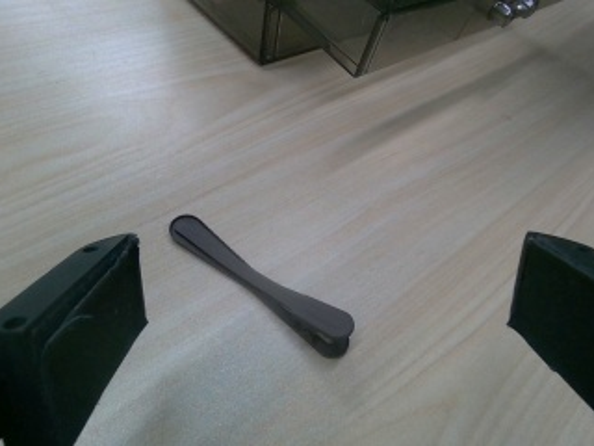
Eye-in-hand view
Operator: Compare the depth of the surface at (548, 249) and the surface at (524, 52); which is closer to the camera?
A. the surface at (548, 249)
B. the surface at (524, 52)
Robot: A
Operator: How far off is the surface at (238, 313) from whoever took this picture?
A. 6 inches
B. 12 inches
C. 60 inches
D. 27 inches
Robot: A
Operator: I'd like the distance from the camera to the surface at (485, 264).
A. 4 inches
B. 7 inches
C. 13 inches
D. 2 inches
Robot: B
